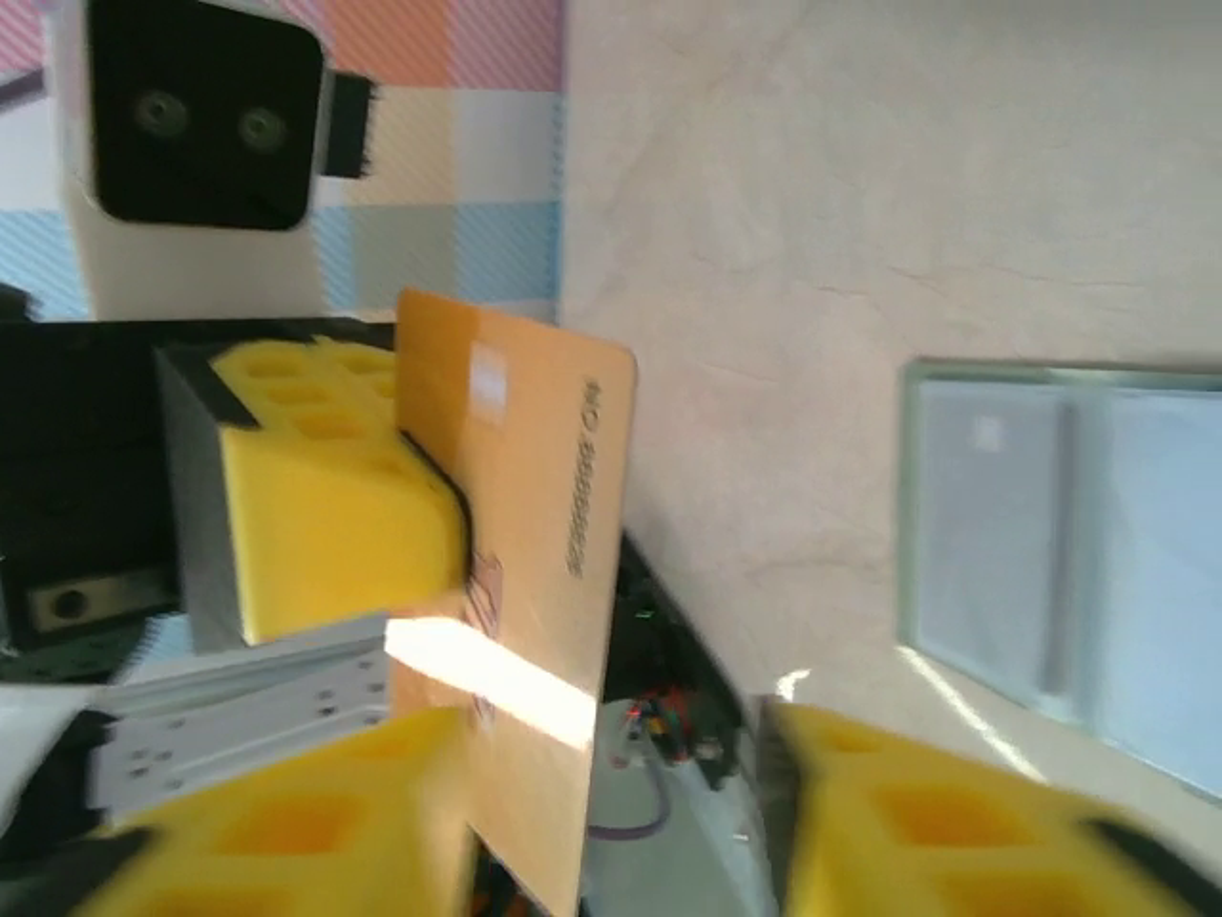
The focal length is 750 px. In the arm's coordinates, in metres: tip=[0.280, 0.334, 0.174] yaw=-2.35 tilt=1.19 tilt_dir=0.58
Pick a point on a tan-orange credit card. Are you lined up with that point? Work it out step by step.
Tan-orange credit card: pixel (526, 554)
Spot straight below the gripper: right of the picture
Gap right in the picture ~ -0.018 m
Gap up in the picture ~ 0.018 m
Picture right, in the arm's axes = (cos(yaw), sin(yaw)) = (cos(-2.35), sin(-2.35)) = (-0.703, -0.711)
Picture up, in the arm's axes = (-sin(yaw), cos(yaw)) = (0.711, -0.703)
Move = gap right * picture right + gap up * picture up = -0.018 * (-0.703, -0.711) + 0.018 * (0.711, -0.703) = (0.025, 0.000) m
New position = tip + move = (0.280, 0.334) + (0.025, 0.000) = (0.305, 0.334) m
Distance to move = sqrt(0.025**2 + 0.000**2) = 0.025 m
Lined up (within 0.02 m)? 0.025 >= 0.02, so no
